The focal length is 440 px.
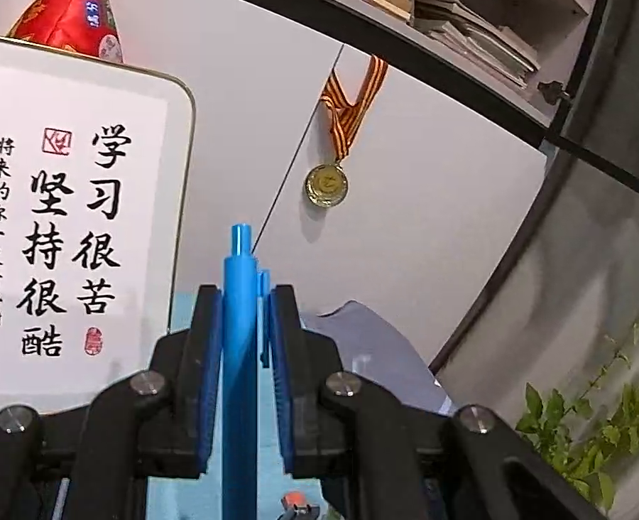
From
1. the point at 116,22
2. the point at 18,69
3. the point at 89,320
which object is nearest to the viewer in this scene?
the point at 18,69

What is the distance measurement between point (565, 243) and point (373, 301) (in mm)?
440

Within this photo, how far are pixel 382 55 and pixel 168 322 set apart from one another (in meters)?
0.494

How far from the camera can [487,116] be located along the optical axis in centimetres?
71.3

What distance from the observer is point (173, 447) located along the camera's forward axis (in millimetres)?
68

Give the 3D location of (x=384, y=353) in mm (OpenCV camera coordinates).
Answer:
(81, 115, 525)

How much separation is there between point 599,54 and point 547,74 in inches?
5.29

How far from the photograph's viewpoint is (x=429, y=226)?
76.8 cm

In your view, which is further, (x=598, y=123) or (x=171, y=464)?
(x=598, y=123)

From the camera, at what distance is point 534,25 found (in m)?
0.801

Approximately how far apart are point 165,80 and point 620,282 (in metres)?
0.841

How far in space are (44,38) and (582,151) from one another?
34.46 inches

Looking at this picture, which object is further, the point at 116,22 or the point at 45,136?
the point at 116,22

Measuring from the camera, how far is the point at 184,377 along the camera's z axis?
8.2cm

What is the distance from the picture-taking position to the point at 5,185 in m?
0.200

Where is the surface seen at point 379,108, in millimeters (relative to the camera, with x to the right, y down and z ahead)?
(93, -218, 609)

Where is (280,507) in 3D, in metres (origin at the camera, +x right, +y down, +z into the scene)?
(-0.021, 0.182, 0.280)

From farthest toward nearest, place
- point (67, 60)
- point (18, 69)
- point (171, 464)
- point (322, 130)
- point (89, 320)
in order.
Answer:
point (322, 130)
point (89, 320)
point (67, 60)
point (18, 69)
point (171, 464)

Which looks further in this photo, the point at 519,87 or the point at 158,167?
the point at 519,87

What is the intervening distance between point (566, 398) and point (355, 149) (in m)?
0.655

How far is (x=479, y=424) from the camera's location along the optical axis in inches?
2.90

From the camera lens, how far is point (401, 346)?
0.559 meters

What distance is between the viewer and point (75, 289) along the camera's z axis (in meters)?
0.244
